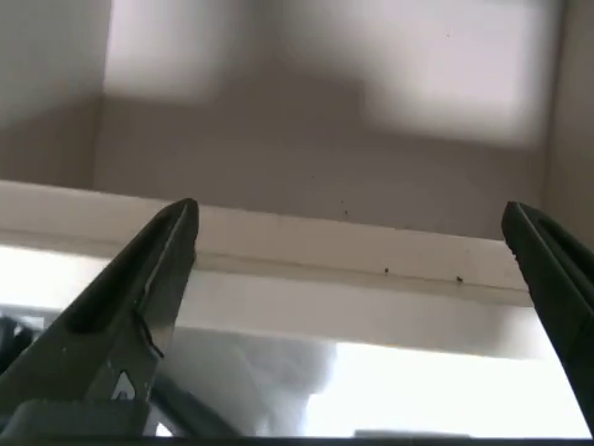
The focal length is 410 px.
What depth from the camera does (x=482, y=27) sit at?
292 mm

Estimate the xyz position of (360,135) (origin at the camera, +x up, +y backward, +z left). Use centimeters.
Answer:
(6.5, -29.8, -4.8)

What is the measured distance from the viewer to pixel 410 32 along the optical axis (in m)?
0.29

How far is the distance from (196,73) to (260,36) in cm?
5.4

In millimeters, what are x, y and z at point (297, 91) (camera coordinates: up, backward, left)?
(97, -297, -1)

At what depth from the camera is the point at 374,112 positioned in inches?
11.68

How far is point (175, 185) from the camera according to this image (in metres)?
0.30

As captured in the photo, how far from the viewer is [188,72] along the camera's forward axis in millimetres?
298

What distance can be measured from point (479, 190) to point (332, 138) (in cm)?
11.8

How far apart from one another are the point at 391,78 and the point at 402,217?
0.10 m

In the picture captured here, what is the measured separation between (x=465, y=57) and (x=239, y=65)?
0.17m

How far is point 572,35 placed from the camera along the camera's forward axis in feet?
0.92

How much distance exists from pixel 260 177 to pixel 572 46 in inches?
9.74

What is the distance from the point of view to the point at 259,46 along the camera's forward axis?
0.30m

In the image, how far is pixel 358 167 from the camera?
0.30 metres

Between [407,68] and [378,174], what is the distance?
0.266 ft

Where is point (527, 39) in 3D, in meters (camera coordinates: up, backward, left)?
(0.139, -0.291, -0.174)

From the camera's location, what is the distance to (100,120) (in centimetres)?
30.0
